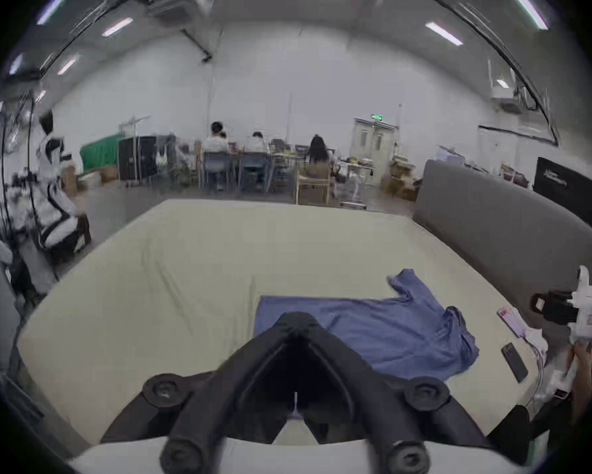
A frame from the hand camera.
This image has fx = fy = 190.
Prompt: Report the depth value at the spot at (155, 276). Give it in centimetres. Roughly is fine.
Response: 58 centimetres.

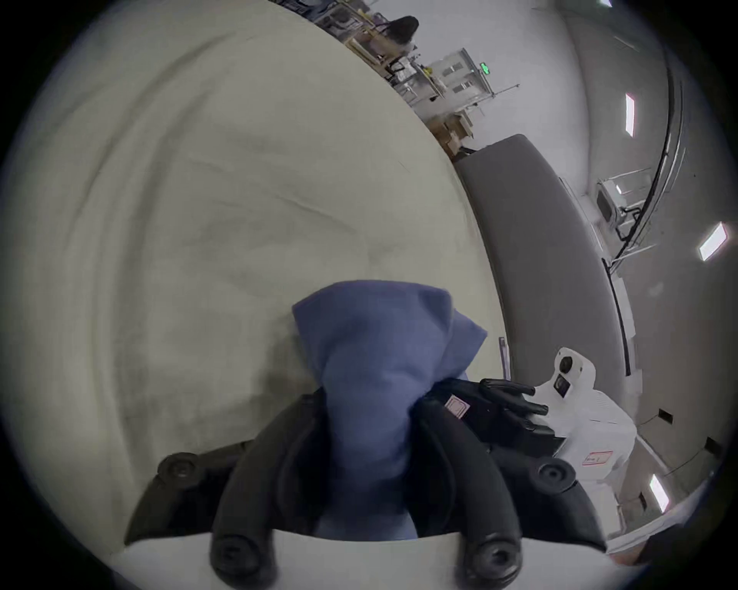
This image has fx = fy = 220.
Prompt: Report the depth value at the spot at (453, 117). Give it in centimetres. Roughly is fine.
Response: 417 centimetres.

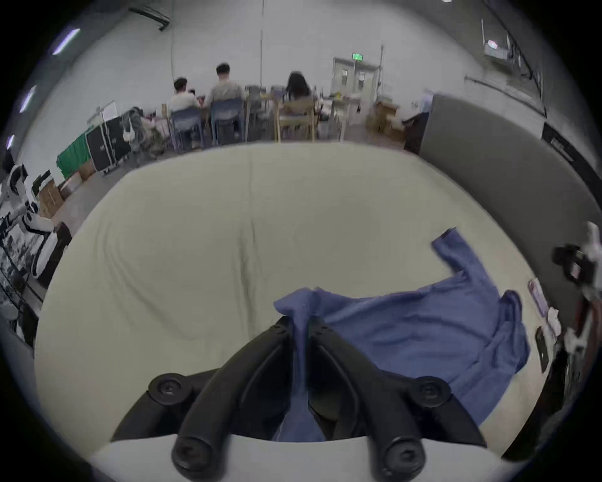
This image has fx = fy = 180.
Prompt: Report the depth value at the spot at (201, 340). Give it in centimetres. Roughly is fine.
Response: 22 centimetres.

